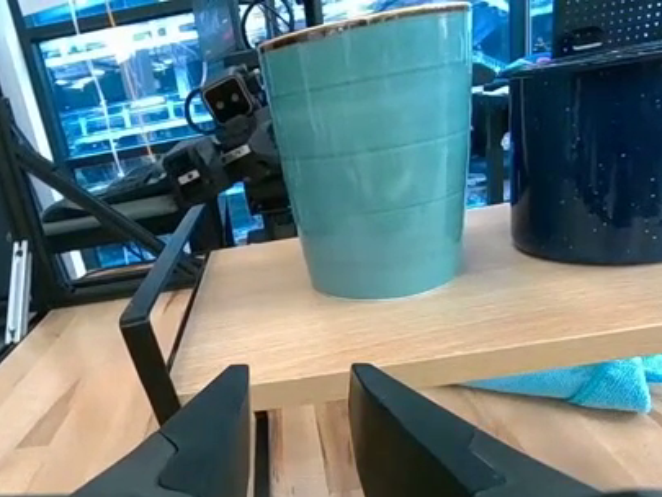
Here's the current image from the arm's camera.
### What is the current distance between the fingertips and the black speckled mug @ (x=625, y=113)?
19.3 centimeters

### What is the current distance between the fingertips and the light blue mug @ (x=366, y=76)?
14.4 centimeters

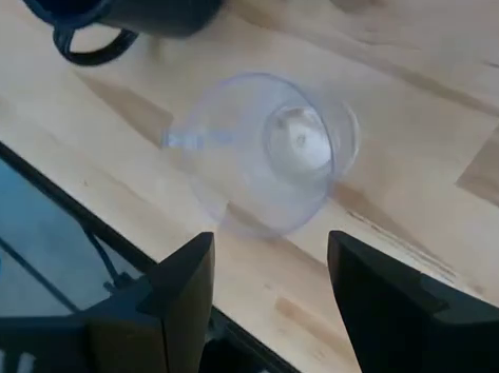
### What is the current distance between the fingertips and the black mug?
16.3 centimeters

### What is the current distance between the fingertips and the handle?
19.7 centimeters

